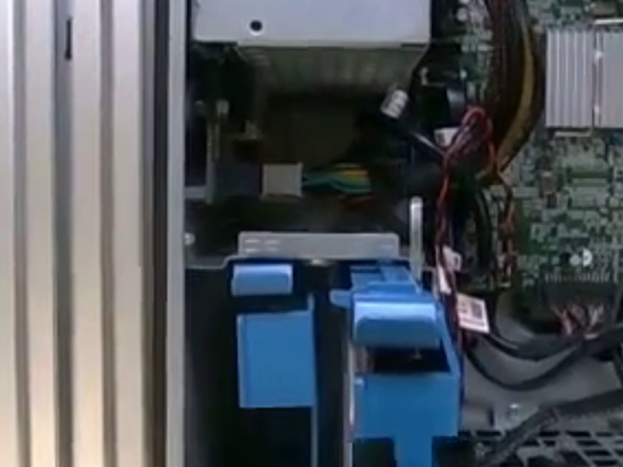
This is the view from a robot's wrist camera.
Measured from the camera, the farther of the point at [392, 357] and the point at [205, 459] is the point at [205, 459].
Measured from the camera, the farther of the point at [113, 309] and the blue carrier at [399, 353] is the point at [113, 309].
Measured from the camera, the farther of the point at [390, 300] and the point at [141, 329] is the point at [141, 329].
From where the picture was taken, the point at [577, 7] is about 36.8 centimetres away.
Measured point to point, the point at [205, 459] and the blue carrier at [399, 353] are 9.8 centimetres apart.
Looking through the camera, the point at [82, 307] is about 38.9 centimetres away.
